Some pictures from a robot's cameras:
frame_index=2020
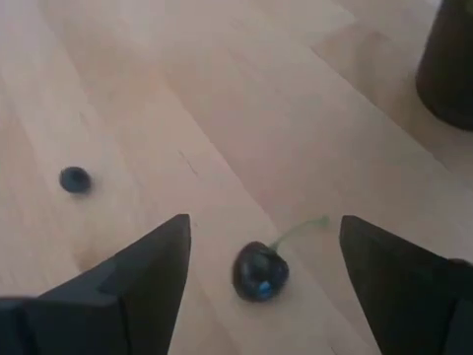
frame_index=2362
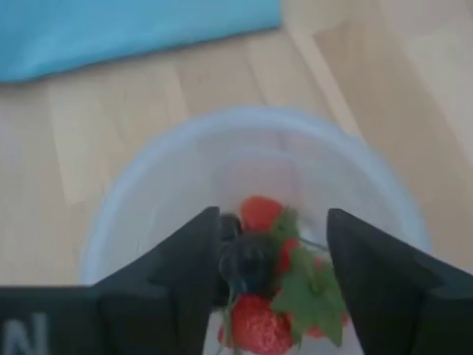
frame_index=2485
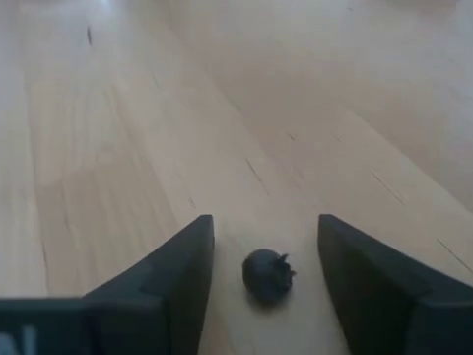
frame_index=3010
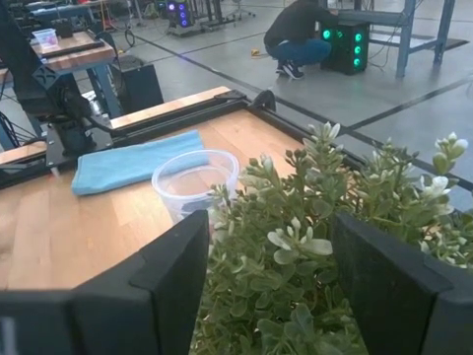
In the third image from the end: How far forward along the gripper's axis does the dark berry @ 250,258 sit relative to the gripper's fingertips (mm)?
23 millimetres
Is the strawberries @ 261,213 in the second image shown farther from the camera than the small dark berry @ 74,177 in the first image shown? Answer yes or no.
No
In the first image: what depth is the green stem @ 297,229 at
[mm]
172 millimetres
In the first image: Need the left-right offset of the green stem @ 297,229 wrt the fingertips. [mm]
Right: 18 millimetres
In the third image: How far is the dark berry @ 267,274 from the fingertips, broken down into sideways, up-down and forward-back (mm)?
Left: 3 millimetres, down: 5 millimetres, back: 17 millimetres
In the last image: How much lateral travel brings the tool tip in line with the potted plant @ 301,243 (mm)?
Right: 10 millimetres
